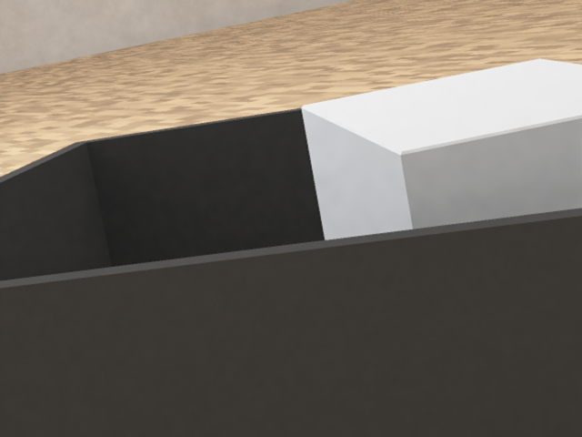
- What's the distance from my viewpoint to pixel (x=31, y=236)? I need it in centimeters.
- ~59.3 centimetres
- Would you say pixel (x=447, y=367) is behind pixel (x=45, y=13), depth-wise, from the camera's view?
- No
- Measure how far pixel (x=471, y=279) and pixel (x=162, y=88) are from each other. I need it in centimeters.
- ~153.1 centimetres
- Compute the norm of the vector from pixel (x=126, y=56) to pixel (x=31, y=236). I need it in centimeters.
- ~218.6 centimetres
